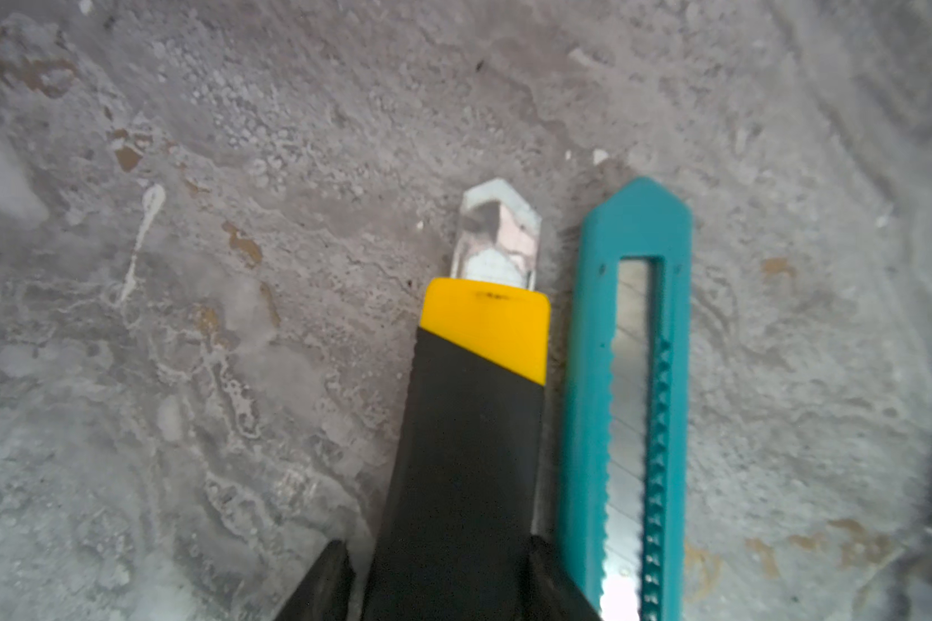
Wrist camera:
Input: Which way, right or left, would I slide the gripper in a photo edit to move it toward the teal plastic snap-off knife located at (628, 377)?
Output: Right
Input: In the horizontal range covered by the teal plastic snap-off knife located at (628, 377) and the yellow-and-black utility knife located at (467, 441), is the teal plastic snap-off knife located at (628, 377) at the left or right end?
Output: Right
